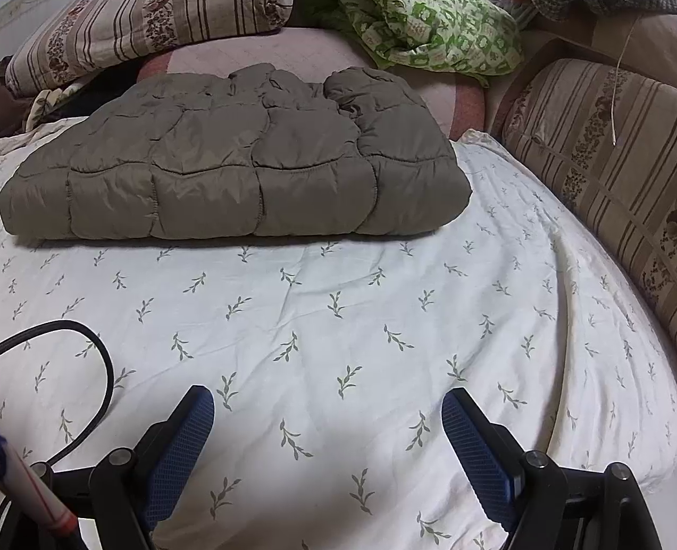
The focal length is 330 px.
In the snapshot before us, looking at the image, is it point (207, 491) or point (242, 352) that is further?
point (242, 352)

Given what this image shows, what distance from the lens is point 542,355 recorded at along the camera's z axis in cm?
22.9

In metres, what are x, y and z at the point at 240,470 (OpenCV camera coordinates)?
(-0.055, 0.108, 0.153)

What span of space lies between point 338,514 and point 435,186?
0.27 m

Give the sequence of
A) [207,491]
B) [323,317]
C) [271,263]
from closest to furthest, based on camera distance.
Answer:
1. [207,491]
2. [323,317]
3. [271,263]

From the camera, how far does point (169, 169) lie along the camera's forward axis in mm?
248

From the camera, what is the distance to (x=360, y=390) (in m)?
0.20

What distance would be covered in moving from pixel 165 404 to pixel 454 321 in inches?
8.88

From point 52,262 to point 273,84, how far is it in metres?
0.35

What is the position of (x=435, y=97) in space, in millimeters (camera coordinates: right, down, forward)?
(216, -396, 627)

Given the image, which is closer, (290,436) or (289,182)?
(290,436)

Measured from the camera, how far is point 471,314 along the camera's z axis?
0.26 m

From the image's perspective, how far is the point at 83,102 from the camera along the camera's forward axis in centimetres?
54.0

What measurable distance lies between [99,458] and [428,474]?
0.670ft

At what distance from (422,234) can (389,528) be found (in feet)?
0.93

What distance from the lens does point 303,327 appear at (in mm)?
239

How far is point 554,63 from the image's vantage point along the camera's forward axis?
0.52m

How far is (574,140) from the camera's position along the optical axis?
474 millimetres

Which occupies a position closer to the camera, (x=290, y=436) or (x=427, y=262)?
(x=290, y=436)

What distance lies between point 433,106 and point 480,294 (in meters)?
0.53

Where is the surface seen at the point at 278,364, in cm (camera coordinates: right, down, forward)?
(-4.0, 6.0, 21.0)

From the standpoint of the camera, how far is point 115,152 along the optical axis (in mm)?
237

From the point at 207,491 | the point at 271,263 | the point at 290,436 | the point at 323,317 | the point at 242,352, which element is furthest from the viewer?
the point at 271,263
